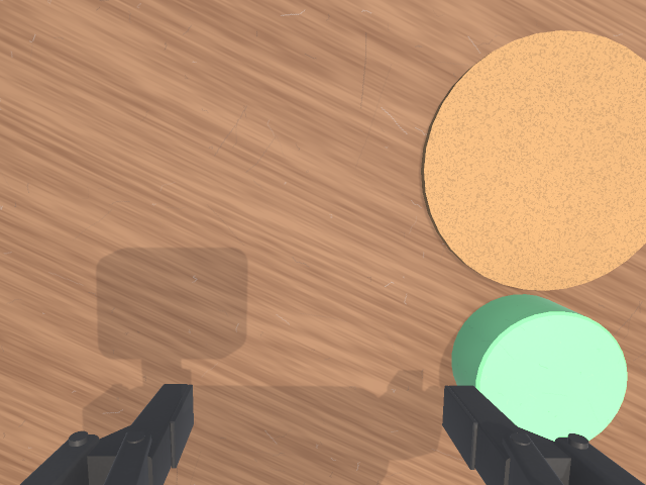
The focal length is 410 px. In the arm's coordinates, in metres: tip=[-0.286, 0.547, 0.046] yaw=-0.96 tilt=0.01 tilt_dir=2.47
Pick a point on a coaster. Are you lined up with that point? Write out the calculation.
Coaster: at (552, 161)
Spot straight below the gripper: (313, 362)
Offset right in the picture ≈ 0.093 m
Offset up in the picture ≈ 0.085 m
Picture right, in the arm's axes = (cos(yaw), sin(yaw)) = (cos(-0.96), sin(-0.96)) = (0.574, -0.819)
Picture up, in the arm's axes = (-sin(yaw), cos(yaw)) = (0.819, 0.574)
Move = offset right × picture right + offset up × picture up = 0.093 × (0.574, -0.819) + 0.085 × (0.819, 0.574) = (0.123, -0.027) m
New position = tip + move = (-0.286, 0.547) + (0.123, -0.027) = (-0.163, 0.520) m
Length of the move = √(0.123² + (-0.027)²) = 0.126 m
Lined up (within 0.02 m)? 0.126 ≥ 0.02, so no
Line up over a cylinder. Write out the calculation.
Cylinder: at (542, 366)
Spot straight below the gripper: (313, 362)
Offset right in the picture ≈ 0.082 m
Offset up in the picture ≈ 0.011 m
Picture right, in the arm's axes = (cos(yaw), sin(yaw)) = (cos(-0.96), sin(-0.96)) = (0.574, -0.819)
Picture up, in the arm's axes = (-sin(yaw), cos(yaw)) = (0.819, 0.574)
Move = offset right × picture right + offset up × picture up = 0.082 × (0.574, -0.819) + 0.011 × (0.819, 0.574) = (0.056, -0.061) m
New position = tip + move = (-0.286, 0.547) + (0.056, -0.061) = (-0.230, 0.486) m
Length of the move = √(0.056² + (-0.061)²) = 0.083 m
Already lined up (within 0.02 m)? 0.083 ≥ 0.02, so no
